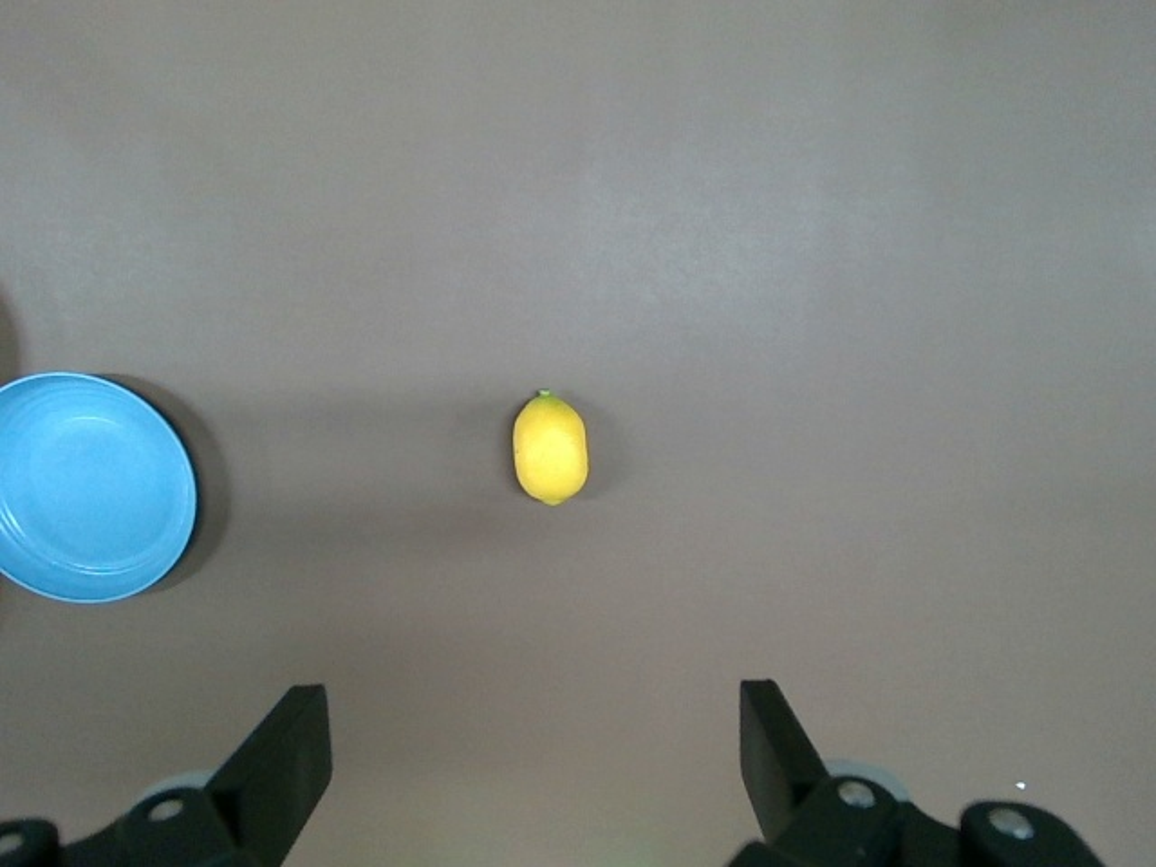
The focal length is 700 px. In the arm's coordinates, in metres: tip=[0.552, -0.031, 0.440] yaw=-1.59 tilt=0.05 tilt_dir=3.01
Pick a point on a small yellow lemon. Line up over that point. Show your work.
Small yellow lemon: pixel (550, 448)
Going straight down, the gripper lands at: (565, 432)
Offset right in the picture ≈ -0.012 m
Offset up in the picture ≈ -0.011 m
Picture right, in the arm's axes = (cos(yaw), sin(yaw)) = (cos(-1.59), sin(-1.59)) = (-0.019, -1.000)
Picture up, in the arm's axes = (-sin(yaw), cos(yaw)) = (1.000, -0.019)
Move = offset right × picture right + offset up × picture up = -0.012 × (-0.019, -1.000) + (-0.011) × (1.000, -0.019) = (-0.011, 0.012) m
Target = tip + move = (0.552, -0.031) + (-0.011, 0.012) = (0.541, -0.019) m
Distance to move = √((-0.011)² + 0.012²) = 0.016 m
Lined up before the move (within 0.02 m)? 0.016 < 0.02, so yes
